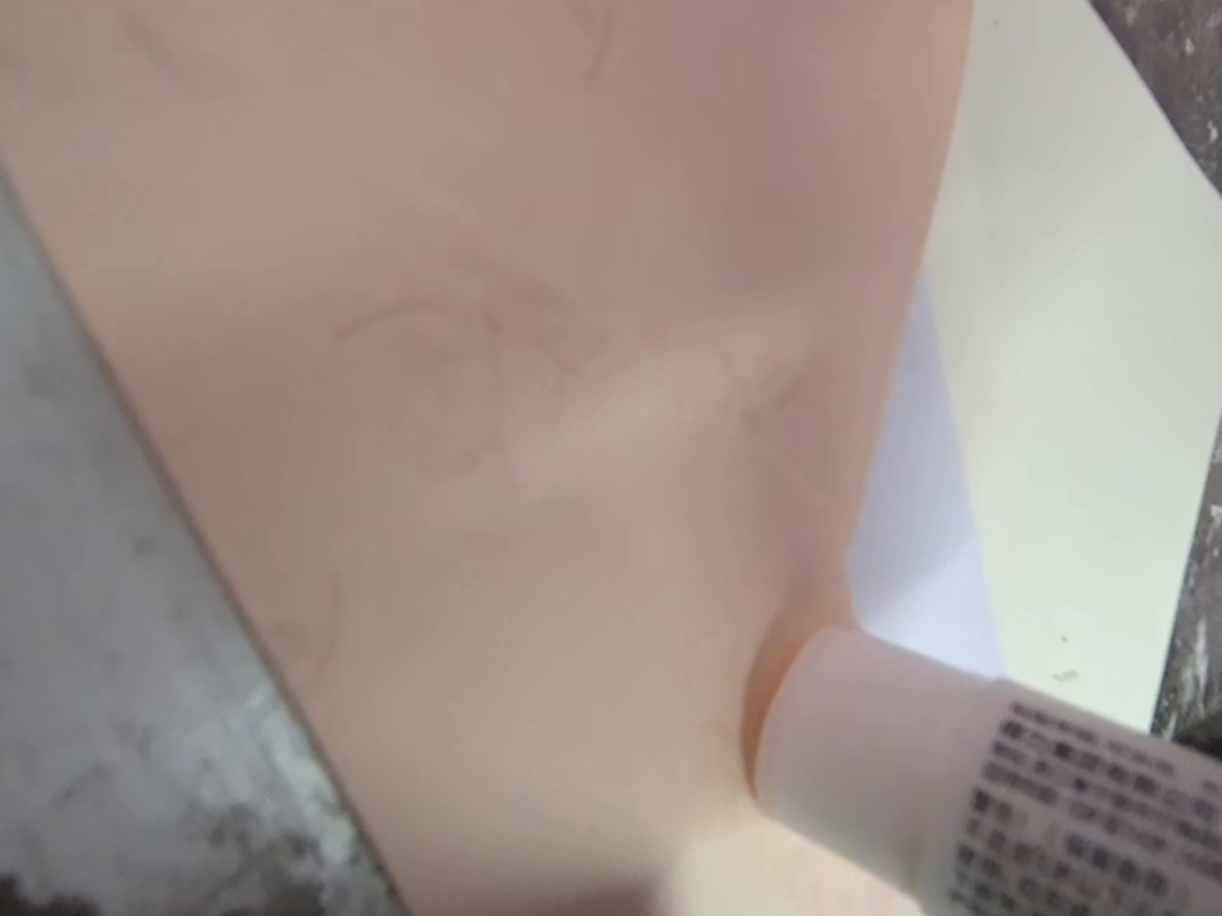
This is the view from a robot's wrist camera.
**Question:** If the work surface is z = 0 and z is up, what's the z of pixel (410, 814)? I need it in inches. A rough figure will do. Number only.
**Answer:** 0

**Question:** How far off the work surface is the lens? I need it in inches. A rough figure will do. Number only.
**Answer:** 3

